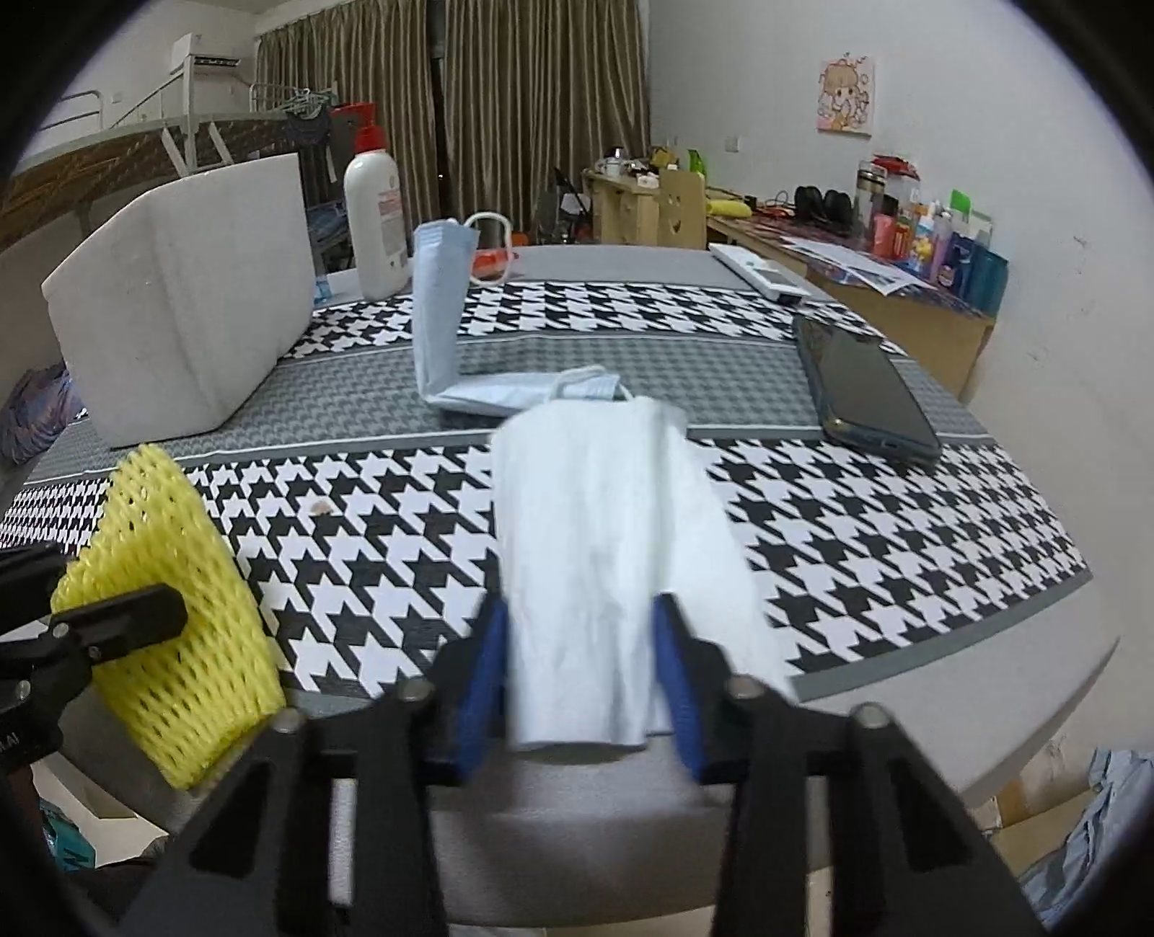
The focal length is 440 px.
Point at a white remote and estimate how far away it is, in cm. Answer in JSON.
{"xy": [758, 271], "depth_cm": 38.1}
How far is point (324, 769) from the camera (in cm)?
6.1
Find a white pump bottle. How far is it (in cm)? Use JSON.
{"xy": [376, 210], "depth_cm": 30.2}
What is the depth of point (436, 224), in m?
0.177
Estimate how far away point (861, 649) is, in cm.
11.9
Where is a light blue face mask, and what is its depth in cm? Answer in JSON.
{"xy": [448, 325], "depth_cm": 19.7}
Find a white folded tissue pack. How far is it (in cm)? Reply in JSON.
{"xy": [614, 548], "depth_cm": 12.5}
